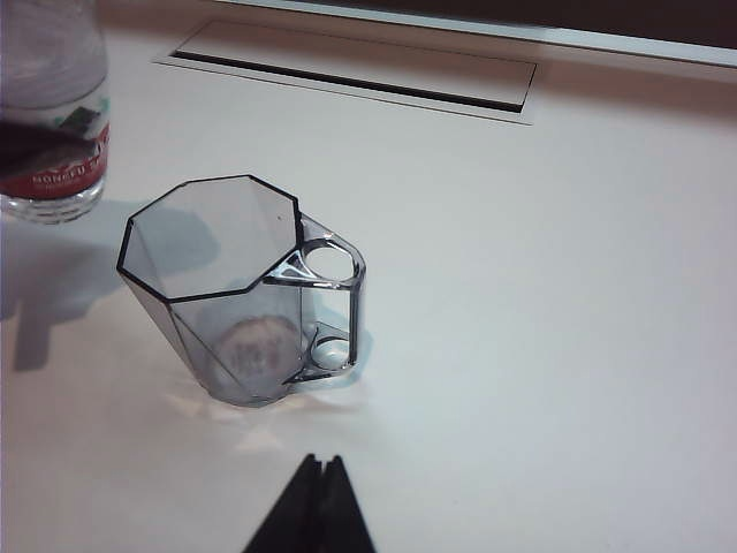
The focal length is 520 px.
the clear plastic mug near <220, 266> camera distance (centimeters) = 28.0
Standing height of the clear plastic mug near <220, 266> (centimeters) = 10.1
